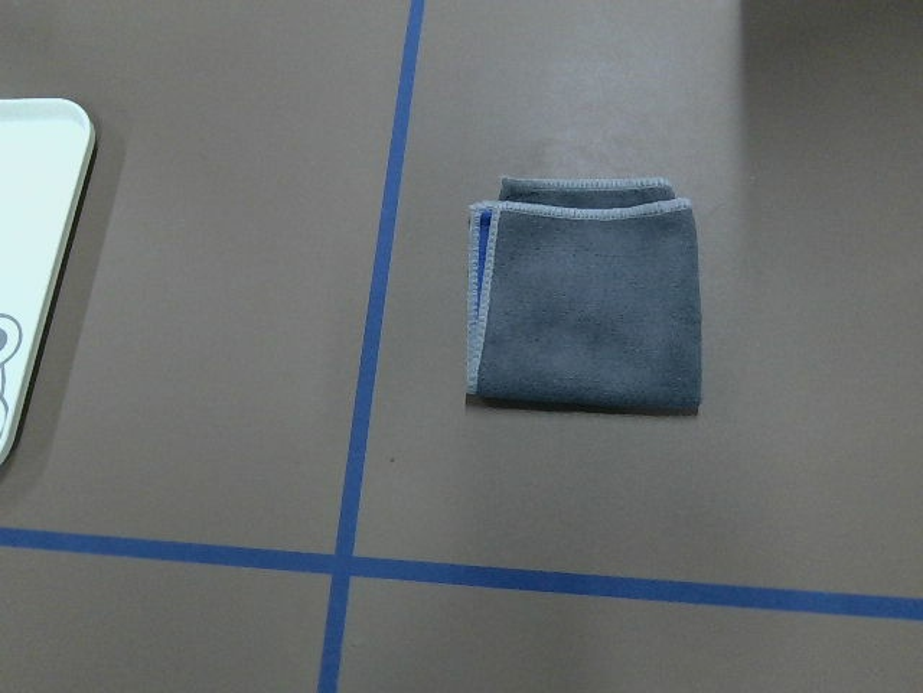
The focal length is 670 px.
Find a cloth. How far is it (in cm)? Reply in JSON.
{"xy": [584, 316], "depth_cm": 36.7}
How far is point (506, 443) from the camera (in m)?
0.36
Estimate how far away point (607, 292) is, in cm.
36.9
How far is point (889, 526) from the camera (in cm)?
32.9
